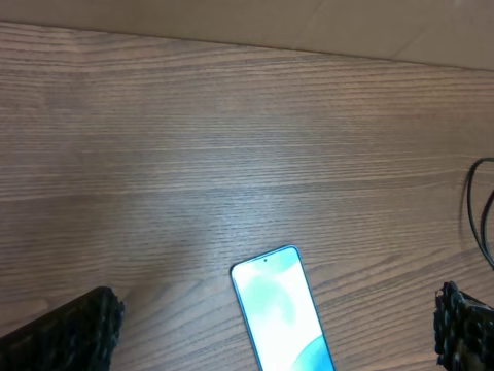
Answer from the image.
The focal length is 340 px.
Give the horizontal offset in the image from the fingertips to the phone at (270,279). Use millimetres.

11 mm to the left

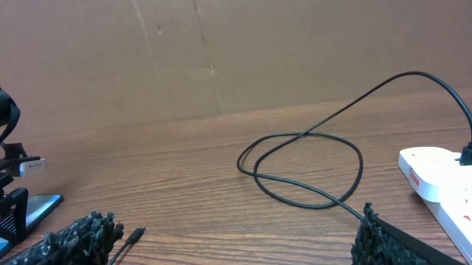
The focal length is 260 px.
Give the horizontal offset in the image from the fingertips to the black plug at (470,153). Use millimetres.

247 mm to the right

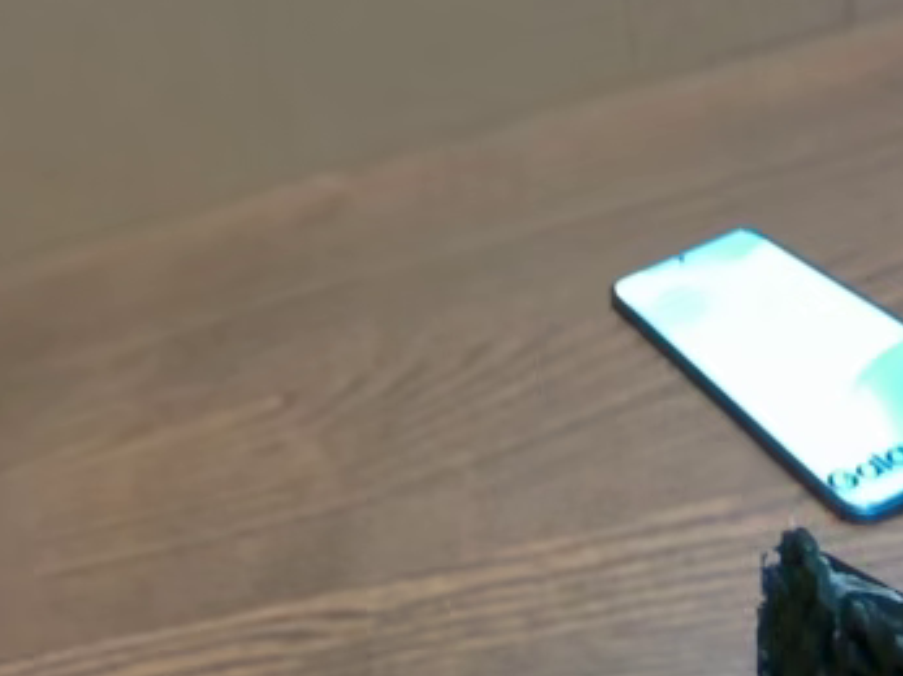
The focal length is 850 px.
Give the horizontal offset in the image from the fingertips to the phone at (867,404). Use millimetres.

173 mm to the right

